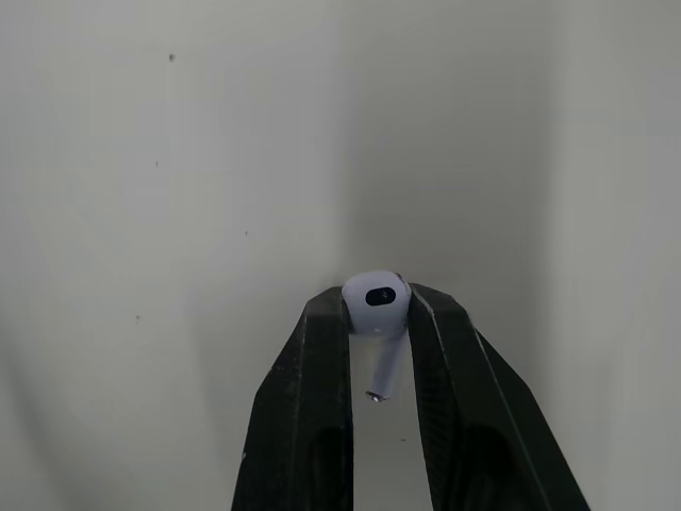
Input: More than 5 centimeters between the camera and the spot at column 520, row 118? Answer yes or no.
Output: Yes.
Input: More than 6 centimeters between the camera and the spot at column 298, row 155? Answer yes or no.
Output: Yes.
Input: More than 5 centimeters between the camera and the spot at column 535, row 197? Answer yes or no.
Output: Yes.
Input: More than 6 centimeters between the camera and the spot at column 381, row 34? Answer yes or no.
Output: Yes.
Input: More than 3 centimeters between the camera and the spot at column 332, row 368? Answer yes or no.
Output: Yes.
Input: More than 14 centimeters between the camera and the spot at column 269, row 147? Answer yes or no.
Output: No.
